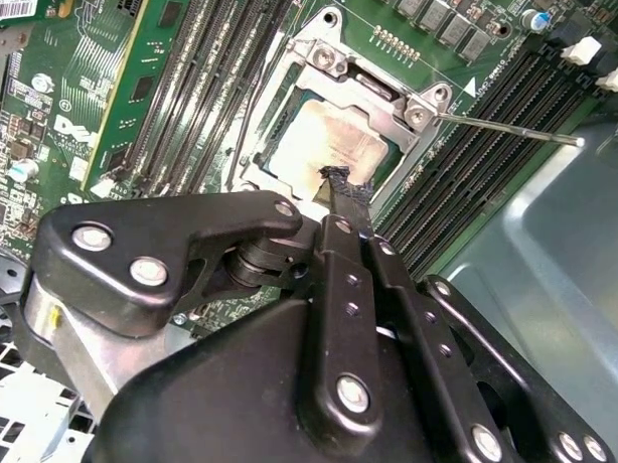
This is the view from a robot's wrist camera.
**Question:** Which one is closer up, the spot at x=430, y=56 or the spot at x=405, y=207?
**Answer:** spot at x=430, y=56

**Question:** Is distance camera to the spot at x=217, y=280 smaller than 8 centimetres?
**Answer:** no

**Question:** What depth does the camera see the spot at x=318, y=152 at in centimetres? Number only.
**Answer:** 17.6

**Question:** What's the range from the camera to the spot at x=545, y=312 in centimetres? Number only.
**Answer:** 15.4

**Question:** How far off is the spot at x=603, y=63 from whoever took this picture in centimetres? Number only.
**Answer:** 14.7

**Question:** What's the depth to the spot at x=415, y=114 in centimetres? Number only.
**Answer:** 17.0

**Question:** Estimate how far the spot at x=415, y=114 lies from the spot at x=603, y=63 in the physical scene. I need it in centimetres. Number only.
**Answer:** 6.9

